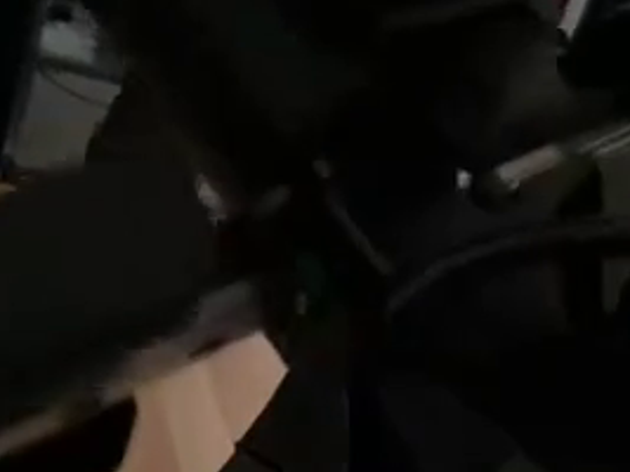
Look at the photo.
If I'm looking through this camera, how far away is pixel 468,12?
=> 128 millimeters.
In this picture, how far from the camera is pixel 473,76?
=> 137 millimeters.
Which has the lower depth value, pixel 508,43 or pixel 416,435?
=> Pixel 416,435.
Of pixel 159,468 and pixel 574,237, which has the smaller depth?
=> Pixel 574,237.
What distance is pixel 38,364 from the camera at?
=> 81 millimeters.
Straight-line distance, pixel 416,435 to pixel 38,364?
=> 41 millimeters.
